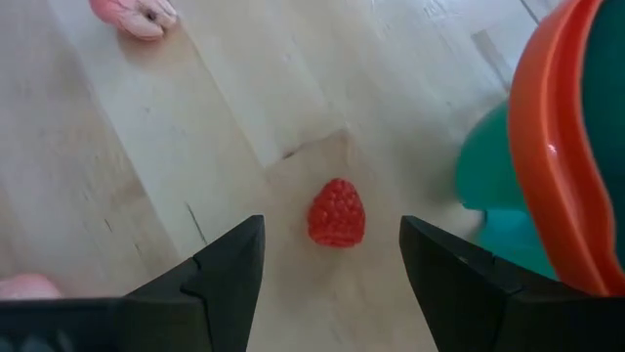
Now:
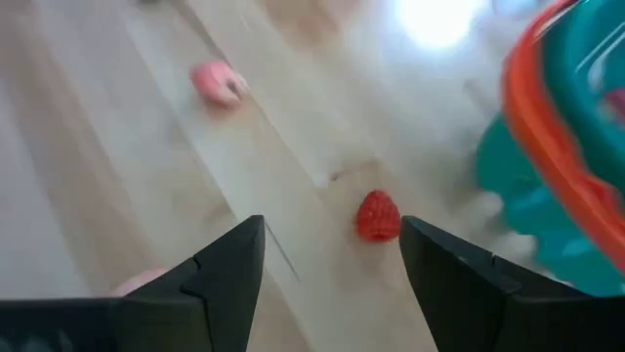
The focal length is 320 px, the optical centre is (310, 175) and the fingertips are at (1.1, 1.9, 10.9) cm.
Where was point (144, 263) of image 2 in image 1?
[12, 261]
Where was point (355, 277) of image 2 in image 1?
[305, 286]
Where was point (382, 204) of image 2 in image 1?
[342, 203]
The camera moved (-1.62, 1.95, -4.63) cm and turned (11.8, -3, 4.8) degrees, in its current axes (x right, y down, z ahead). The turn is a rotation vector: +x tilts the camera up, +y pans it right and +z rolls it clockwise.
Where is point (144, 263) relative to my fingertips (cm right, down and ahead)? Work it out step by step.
In image 1: (12, 261)
Lens distortion: small
Without the rotation = (12, 261) rotated by (-11.8, 3, -4.8) degrees = (29, 357)
Disparity in x = 29 - 144 = -115 px
Pixels from centre = 29 - 310 = -281 px
Depth = (focal length * move right - pixels from centre * move ahead) / disparity = (320 * (-1.62) - (-281) * (-4.63)) / (-115) = (-518.4 - 1301.03) / (-115) = -1819.43 / (-115) = 15.8 cm
Right of the camera = (x - centre x) * depth / focal length = (144 - 310) * 15.8 / 320 = -8.2 cm
Down from the camera = (y - centre y) * depth / focal length = (263 - 175) * 15.8 / 320 = 4.3 cm
Offset = (right, down, depth) - fingertips = (-8.2, 4.3, 15.8) - (1.1, 1.9, 10.9) = (-9.3, 2.4, 4.9) cm
Would the fingertips close on that exact spot? no
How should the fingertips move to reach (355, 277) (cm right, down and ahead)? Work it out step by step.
In image 1: (305, 286)
Lens distortion: small
Without the rotation = (305, 286) rotated by (-11.8, 3, -4.8) degrees = (335, 366)
Disparity in y = 366 - 277 = 89 px
Pixels from centre = 366 - 175 = 191 px
Depth = (focal length * move down - pixels from centre * move ahead) / disparity = (320 * 1.95 - 191 * (-4.63)) / 89 = (624 - (-884.33)) / 89 = 1508.33 / 89 = 16.9 cm
Right of the camera = (x - centre x) * depth / focal length = (355 - 310) * 16.9 / 320 = 2.4 cm
Down from the camera = (y - centre y) * depth / focal length = (277 - 175) * 16.9 / 320 = 5.4 cm
Offset = (right, down, depth) - fingertips = (2.4, 5.4, 16.9) - (1.1, 1.9, 10.9) = (1.3, 3.5, 6.0) cm
Would the fingertips close on that exact spot? no
